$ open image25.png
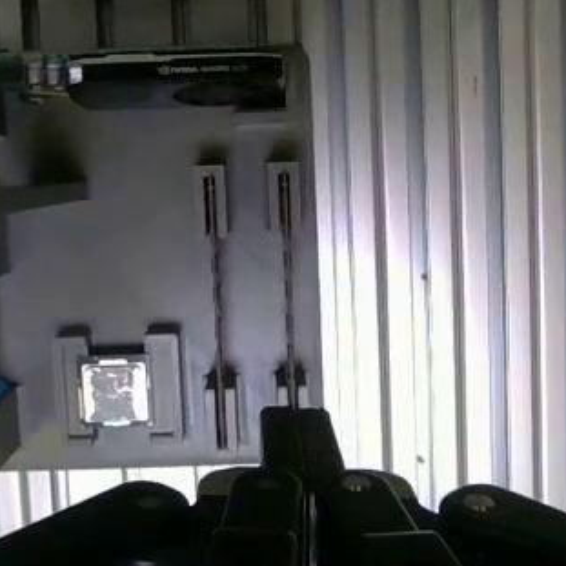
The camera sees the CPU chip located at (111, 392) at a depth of 0.365 m.
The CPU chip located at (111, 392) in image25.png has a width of 0.035 m.
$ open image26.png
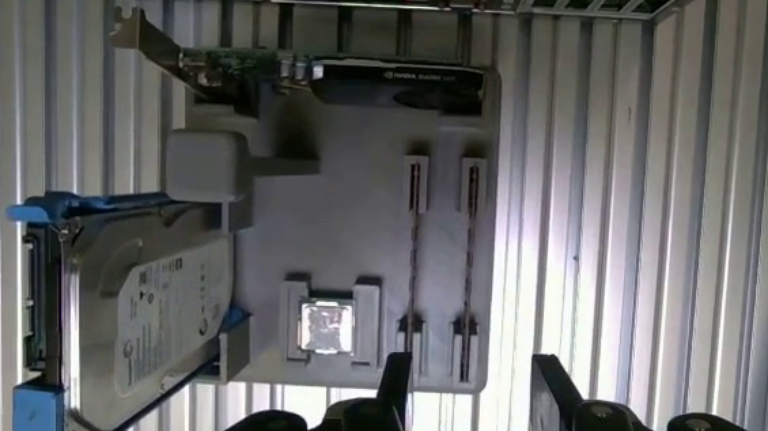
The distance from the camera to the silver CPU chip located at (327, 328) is 0.347 m.
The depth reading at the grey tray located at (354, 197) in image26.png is 0.350 m.
